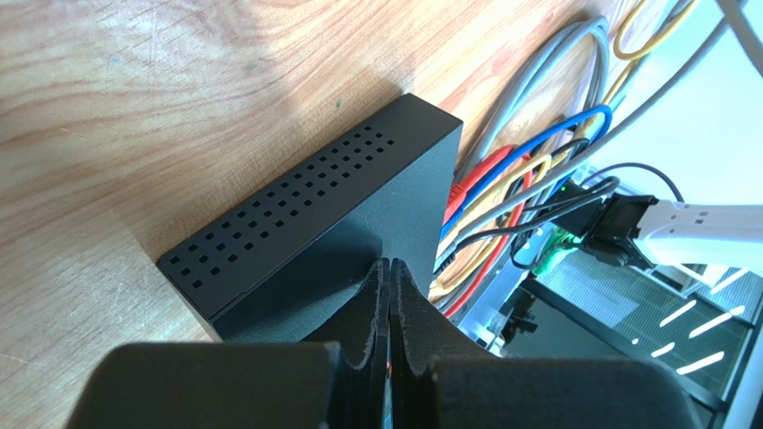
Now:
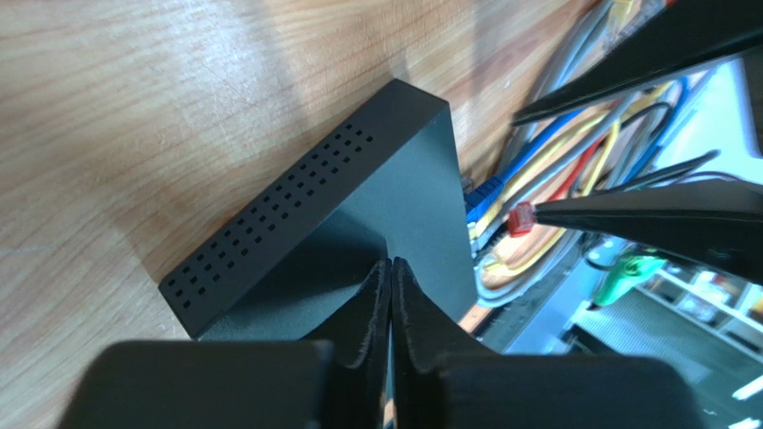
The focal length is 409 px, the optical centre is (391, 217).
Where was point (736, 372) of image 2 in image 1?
[659, 306]
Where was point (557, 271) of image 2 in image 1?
[491, 272]
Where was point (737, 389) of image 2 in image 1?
[659, 321]
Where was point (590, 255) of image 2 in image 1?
[519, 256]
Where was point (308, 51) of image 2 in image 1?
[102, 279]
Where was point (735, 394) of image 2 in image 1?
[656, 325]
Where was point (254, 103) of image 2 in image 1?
[35, 355]
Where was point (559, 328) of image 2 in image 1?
[497, 304]
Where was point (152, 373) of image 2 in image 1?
on the gripper
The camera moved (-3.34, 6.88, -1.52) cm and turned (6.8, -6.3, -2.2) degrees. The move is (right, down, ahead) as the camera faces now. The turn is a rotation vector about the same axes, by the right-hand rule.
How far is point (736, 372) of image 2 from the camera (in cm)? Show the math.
Same point in image 1: (659, 306)
Lens distortion: small
Without the rotation = (659, 306) rotated by (-6.8, 6.3, 2.2) degrees = (735, 381)
Shift in y = 381 − 372 = 9 px, too small to triangulate
Estimated depth ≈ 373.1 cm
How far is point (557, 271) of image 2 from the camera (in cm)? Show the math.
Same point in image 1: (491, 272)
Lens distortion: small
Without the rotation = (491, 272) rotated by (-6.8, 6.3, 2.2) degrees = (540, 330)
Shift in y = 330 − 271 = 59 px
Pixels from centre = 330 − 217 = 113 px
Depth = (focal length × move down − pixels from centre × move ahead) / shift = (409 × 6.88 − 113 × (-1.52)) / 59 = (2813.92 − (-171.76)) / 59 = 2985.68 / 59 = 50.6 cm
